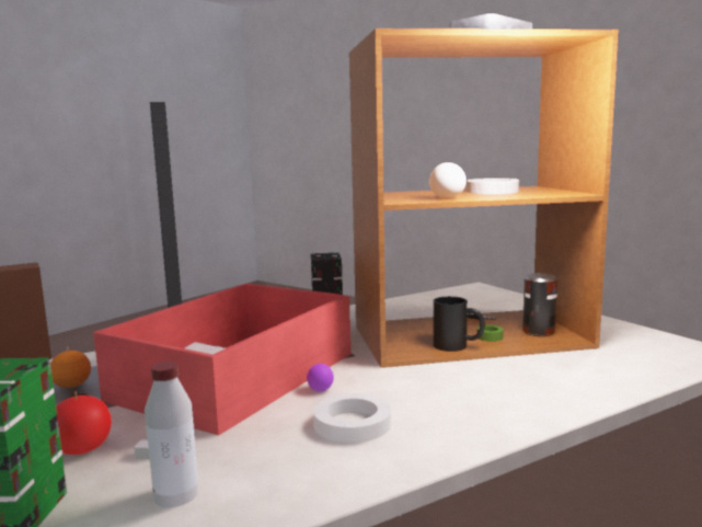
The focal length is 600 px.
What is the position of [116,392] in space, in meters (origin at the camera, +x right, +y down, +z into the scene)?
(-0.380, 0.210, 0.972)

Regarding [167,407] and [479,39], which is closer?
[167,407]

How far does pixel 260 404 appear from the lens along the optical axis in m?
0.95

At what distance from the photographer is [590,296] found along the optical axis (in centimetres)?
118.4

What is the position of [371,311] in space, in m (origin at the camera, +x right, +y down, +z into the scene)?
(0.041, 0.094, 1.169)

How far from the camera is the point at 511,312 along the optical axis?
1.41 meters

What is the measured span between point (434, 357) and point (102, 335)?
585 millimetres

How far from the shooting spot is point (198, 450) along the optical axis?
0.83 m

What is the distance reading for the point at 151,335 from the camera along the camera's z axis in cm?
106.9

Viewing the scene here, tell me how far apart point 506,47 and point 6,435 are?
105.0 centimetres

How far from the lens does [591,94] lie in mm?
1140

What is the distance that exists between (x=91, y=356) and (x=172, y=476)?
2.024 ft

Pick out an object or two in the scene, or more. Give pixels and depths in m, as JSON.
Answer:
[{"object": "mug", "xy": [452, 323], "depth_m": 1.149}, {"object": "ball", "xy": [320, 377], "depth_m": 0.991}, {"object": "box", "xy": [2, 449], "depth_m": 0.616}]

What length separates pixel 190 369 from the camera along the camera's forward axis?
0.87m

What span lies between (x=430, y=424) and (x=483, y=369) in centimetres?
24.4

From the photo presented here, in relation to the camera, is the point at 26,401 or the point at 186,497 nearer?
the point at 26,401

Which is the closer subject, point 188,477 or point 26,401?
point 26,401

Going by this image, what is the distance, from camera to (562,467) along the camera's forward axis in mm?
2390
